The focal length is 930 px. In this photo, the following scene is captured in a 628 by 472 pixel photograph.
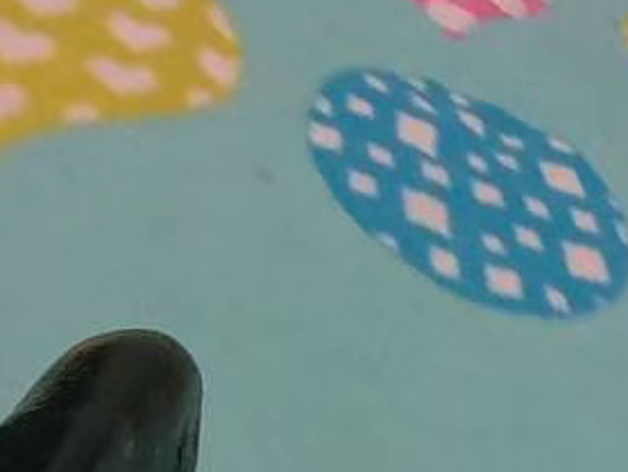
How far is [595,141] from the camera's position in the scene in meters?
0.394

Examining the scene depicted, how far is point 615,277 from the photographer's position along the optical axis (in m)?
0.321

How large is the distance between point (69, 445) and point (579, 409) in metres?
0.213

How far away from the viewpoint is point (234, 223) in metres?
0.267

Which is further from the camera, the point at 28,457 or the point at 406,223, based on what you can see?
the point at 406,223

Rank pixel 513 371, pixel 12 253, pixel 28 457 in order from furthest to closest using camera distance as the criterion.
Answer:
1. pixel 513 371
2. pixel 12 253
3. pixel 28 457

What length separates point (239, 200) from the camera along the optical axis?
27.5 centimetres

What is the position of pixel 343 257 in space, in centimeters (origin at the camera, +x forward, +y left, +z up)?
(27.3, -0.9, -0.7)

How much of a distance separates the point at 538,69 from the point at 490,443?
0.770 ft

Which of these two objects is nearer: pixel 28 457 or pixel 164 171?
pixel 28 457

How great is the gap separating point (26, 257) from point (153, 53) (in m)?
0.107

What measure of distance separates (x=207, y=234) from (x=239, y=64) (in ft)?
0.298

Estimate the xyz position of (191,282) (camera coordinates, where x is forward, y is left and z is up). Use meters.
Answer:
(0.243, 0.031, -0.012)

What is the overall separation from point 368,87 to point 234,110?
67mm

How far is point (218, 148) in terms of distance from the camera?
28.9 centimetres

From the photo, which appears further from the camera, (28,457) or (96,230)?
(96,230)

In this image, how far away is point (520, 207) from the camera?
1.091 ft

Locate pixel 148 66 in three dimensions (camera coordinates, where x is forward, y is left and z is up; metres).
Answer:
(0.307, 0.051, 0.052)

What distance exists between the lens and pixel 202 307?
23.8 cm

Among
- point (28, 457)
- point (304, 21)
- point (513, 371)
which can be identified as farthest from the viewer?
point (304, 21)

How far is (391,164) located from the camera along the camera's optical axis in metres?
0.320

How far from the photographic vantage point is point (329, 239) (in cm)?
27.8

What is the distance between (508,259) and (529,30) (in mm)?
186
